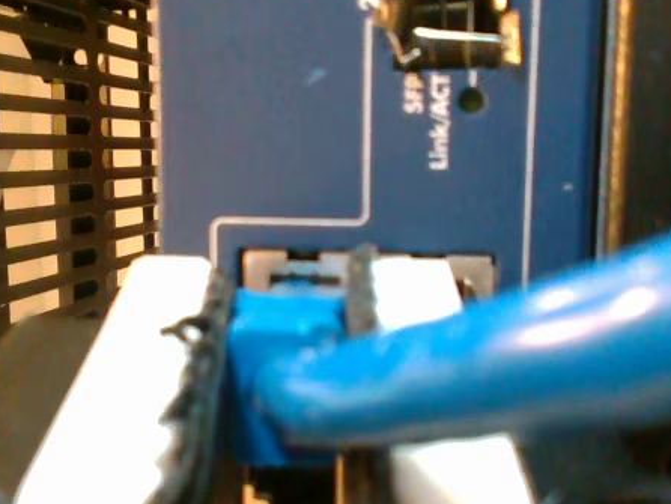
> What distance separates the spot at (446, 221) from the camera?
9.5 cm
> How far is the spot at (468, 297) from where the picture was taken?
9.6 cm
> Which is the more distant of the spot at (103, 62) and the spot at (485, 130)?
The spot at (103, 62)
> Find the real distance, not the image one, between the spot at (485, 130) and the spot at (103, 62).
36.5 cm
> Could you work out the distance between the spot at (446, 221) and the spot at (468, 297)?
0.8 cm
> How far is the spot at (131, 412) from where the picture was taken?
7.8 cm
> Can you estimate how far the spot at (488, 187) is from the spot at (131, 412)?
4.2 cm
